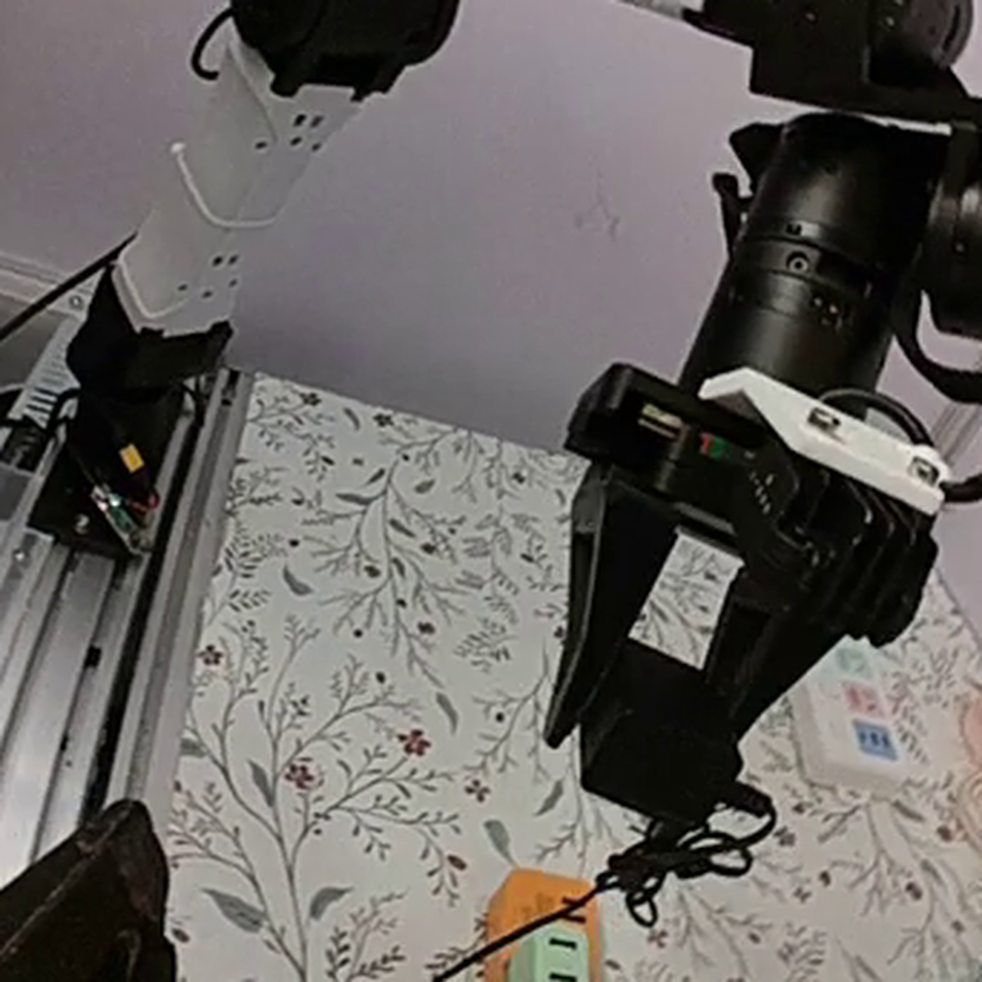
To open up space between the gripper and the orange power strip, which way should the gripper move sideways?
right
Do the gripper's fingertips sit more than 0.5 metres away from the green plug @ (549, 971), measured in a straight line? (Y/N)
N
what vertical direction in the picture gets the gripper away from the orange power strip, down or up?
up
